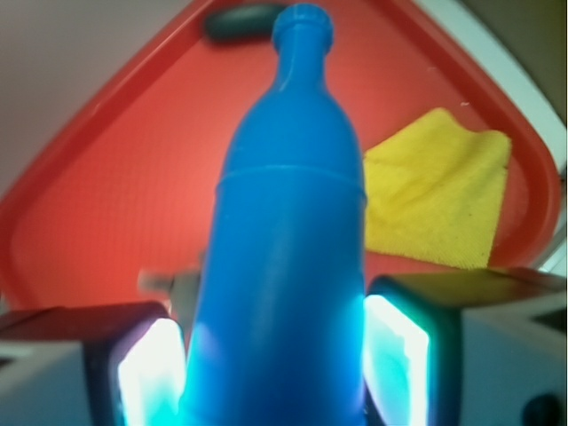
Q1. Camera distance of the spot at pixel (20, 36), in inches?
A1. 9.8 inches

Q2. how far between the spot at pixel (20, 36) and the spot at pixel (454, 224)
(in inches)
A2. 16.1 inches

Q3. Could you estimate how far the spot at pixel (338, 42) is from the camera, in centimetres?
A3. 21.7 centimetres

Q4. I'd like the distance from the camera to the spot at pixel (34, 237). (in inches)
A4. 10.0 inches

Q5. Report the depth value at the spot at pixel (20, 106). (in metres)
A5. 0.251 metres

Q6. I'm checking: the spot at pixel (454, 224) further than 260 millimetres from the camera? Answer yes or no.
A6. no

